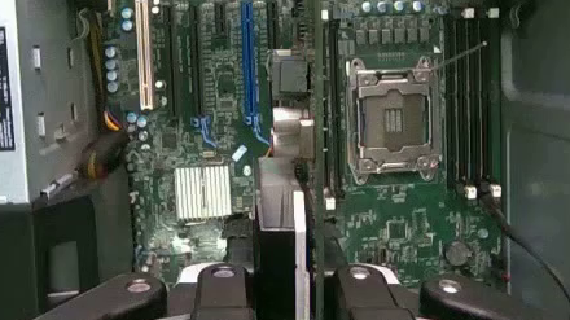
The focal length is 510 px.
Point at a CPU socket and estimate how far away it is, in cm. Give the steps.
Location: (395, 135)
Edges: (391, 70), (395, 171)
Size in pixels = √((395 - 391)² + (171 - 70)²) = 101 px
Real size ≈ 8.3 cm
Depth = focal length × real size / size in pixels = 510 × 8.3 / 101 = 41.9 cm
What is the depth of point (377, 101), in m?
0.413
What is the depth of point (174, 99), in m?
0.405
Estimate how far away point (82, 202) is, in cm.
29.5
